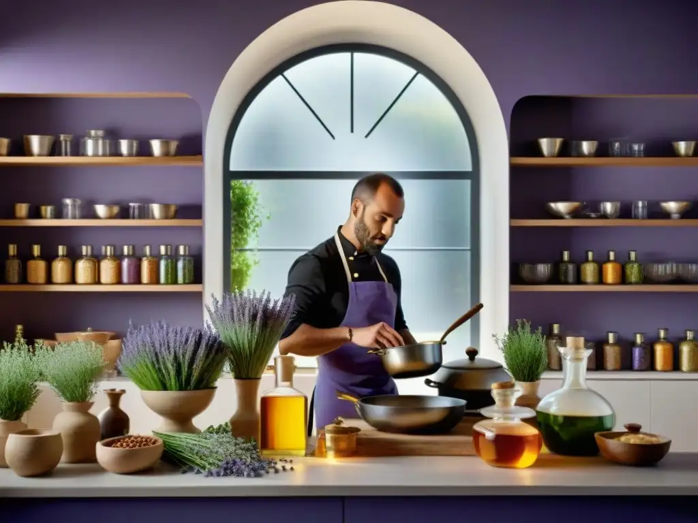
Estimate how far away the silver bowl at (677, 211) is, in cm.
489.1
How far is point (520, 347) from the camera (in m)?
3.148
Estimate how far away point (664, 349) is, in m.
4.879
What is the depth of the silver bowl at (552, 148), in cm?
484.4
